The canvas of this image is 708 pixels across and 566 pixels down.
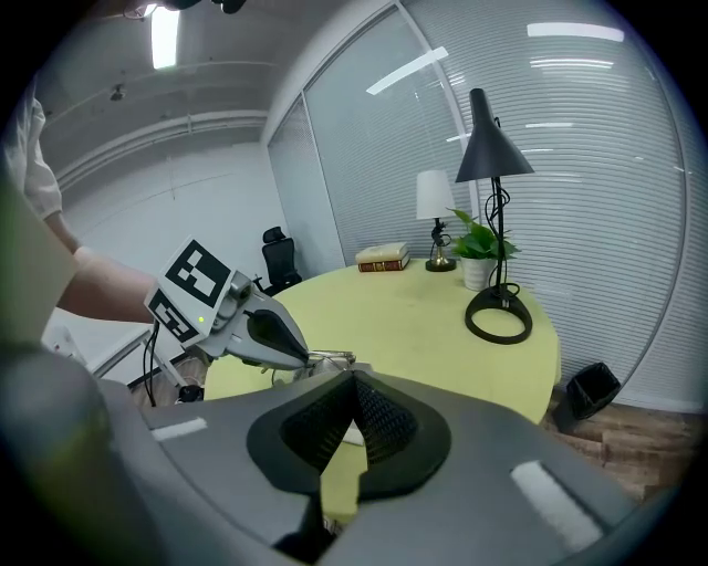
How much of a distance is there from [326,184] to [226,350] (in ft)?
4.889

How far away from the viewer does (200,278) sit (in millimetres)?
118

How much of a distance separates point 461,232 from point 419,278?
1.308ft

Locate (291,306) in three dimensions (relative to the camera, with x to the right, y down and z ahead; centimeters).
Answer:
(-23.8, 8.3, 61.1)

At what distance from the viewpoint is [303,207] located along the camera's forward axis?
170.7cm

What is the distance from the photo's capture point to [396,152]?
786 millimetres

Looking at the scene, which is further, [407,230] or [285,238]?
[285,238]

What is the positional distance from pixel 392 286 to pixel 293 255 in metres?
1.774

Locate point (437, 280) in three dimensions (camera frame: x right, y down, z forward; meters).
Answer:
(0.292, -0.016, 0.547)

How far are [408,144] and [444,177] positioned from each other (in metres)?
0.430

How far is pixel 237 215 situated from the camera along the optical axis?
1874 millimetres

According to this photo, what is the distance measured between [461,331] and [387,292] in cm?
28.0

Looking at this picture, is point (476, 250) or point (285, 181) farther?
point (285, 181)

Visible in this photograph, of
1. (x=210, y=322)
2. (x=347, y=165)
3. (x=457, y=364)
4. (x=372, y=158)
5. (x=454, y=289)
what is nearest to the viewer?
(x=210, y=322)

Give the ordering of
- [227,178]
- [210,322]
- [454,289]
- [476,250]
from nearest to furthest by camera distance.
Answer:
1. [210,322]
2. [476,250]
3. [454,289]
4. [227,178]

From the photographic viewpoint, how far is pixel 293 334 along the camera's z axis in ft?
0.701

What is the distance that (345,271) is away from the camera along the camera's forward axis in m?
0.917

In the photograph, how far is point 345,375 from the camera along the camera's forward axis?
103mm

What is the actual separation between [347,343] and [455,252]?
0.378 metres

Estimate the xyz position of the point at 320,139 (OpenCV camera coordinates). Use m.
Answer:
(-0.281, -1.218, 1.125)

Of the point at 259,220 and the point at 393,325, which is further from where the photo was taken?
the point at 259,220

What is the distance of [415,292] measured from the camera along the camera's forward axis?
0.502 m

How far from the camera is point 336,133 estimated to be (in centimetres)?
99.2
